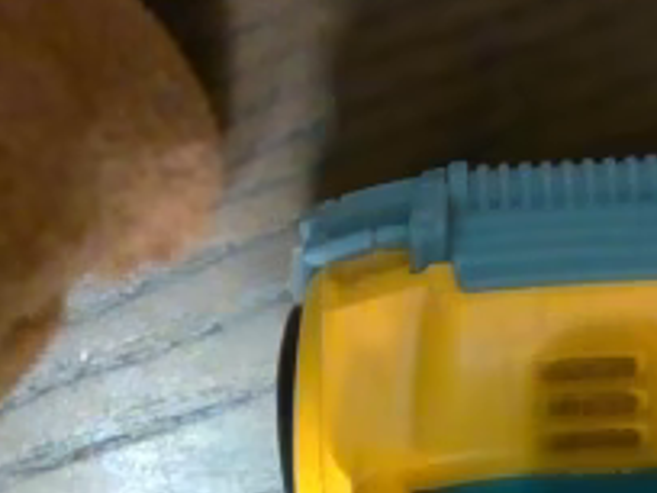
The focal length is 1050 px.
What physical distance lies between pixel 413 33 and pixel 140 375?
56mm

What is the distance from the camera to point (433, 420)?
0.290ft

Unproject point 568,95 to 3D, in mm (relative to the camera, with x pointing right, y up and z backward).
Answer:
(29, 18, -124)

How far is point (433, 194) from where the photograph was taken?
0.103m

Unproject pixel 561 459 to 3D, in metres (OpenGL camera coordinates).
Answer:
(0.019, -0.018, -0.084)

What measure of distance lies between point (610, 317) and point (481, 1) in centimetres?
4.9

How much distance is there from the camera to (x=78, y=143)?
9.6cm

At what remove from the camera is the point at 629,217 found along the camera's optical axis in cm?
9.6

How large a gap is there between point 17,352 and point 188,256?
45mm

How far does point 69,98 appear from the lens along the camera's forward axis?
0.095 metres

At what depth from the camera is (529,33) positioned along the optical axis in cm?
12.3

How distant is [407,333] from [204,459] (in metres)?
0.059

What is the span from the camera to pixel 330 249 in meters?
0.106

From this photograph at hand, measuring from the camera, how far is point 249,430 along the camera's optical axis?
14.0 cm

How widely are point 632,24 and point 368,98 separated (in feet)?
0.105

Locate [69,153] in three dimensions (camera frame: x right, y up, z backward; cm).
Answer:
(-2.1, 0.7, -9.4)

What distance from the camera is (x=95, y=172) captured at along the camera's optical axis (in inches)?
3.88

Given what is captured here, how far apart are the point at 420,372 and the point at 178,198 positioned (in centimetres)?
3.8
